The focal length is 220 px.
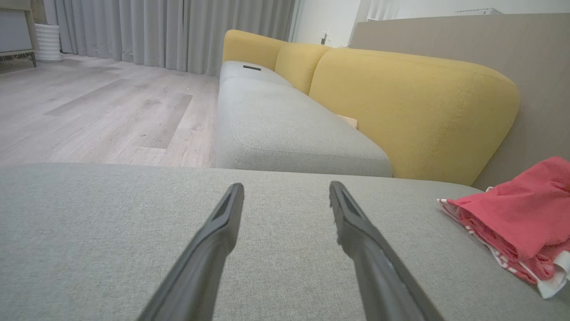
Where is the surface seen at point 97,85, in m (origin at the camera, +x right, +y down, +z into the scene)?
(-1.617, -0.731, 1.811)

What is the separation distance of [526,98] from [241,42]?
8.392 ft

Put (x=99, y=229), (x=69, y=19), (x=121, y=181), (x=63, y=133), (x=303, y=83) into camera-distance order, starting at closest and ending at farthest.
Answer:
1. (x=99, y=229)
2. (x=121, y=181)
3. (x=63, y=133)
4. (x=303, y=83)
5. (x=69, y=19)

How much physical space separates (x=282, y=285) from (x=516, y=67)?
3.378 feet

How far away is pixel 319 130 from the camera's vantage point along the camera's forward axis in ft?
2.38

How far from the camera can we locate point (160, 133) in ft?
4.17

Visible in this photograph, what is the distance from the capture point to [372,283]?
63 mm

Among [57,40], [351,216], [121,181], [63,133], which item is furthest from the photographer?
[57,40]

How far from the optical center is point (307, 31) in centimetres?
256.9

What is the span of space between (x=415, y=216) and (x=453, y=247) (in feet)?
0.22

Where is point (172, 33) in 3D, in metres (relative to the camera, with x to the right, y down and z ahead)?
(-1.558, -1.903, 2.955)

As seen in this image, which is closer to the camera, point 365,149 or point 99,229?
point 99,229

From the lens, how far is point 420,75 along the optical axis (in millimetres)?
737

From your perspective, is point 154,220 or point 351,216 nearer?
point 351,216

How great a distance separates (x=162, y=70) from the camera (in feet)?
9.68

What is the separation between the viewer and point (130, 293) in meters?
0.17

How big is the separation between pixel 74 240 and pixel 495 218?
0.54 metres

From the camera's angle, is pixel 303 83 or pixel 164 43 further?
pixel 164 43

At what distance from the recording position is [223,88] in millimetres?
1249

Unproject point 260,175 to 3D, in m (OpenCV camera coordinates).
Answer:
(-0.044, 0.010, 0.396)

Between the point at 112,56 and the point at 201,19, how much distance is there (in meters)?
1.33

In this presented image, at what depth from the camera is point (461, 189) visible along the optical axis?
556 millimetres
